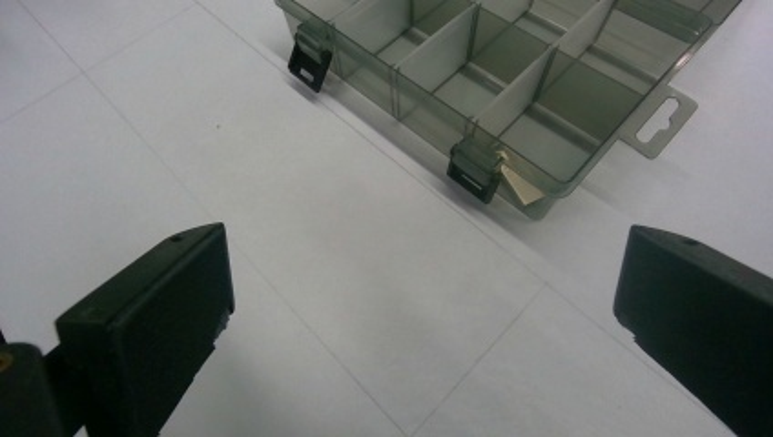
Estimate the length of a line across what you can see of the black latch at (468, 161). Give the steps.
Physical size ≈ 2.7 cm
Opposite edges: (452, 149), (499, 184)
Size in pixels = sqrt((499 - 452)^2 + (184 - 149)^2) = 59 px
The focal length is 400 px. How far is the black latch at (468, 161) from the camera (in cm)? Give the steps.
Distance from the camera = focal length * physical size / size in pixels = 400 * 2.7 / 59 = 18.3 cm
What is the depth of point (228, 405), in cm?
17.3
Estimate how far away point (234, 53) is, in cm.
26.3
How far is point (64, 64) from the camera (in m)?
0.268
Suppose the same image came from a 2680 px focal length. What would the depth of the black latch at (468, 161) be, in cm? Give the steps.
Distance from the camera = focal length * physical size / size in pixels = 2680 * 2.7 / 59 = 122.6 cm
